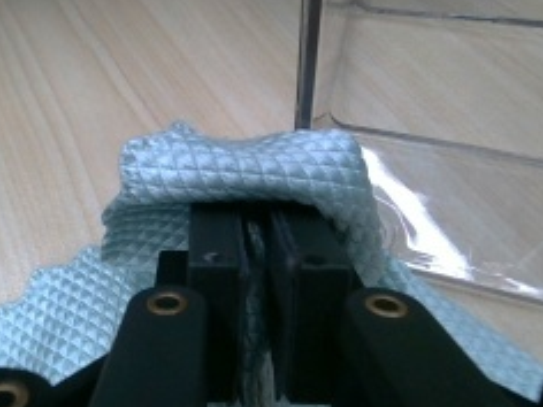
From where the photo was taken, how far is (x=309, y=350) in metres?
0.077

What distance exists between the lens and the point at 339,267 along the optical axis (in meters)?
0.075

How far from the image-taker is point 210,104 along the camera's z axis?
158 mm

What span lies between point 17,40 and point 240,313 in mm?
154

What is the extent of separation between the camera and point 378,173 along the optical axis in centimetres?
14.6

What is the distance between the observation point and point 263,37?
0.175 metres

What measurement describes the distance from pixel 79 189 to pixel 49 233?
0.016 meters

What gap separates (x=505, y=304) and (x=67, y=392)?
0.105m

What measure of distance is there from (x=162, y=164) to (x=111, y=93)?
0.270 feet

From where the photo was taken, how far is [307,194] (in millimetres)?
93

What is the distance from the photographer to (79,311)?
9.8 centimetres

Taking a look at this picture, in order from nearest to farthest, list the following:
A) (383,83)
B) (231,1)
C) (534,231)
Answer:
(534,231), (383,83), (231,1)

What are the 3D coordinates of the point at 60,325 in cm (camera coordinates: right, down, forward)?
(-4.2, 2.5, 9.6)

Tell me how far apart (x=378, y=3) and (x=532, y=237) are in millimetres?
98

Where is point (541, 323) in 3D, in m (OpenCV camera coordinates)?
(0.061, 0.027, 0.126)

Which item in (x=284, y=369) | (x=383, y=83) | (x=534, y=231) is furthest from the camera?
(x=383, y=83)

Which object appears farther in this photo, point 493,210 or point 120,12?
point 120,12

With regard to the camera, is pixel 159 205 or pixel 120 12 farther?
pixel 120 12

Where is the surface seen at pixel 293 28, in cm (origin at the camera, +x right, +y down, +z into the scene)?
(0.7, -6.2, 17.8)

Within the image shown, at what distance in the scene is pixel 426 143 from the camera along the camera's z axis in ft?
0.500

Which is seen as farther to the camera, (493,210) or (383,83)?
(383,83)

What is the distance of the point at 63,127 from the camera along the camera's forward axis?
0.497 feet

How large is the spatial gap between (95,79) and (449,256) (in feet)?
0.398
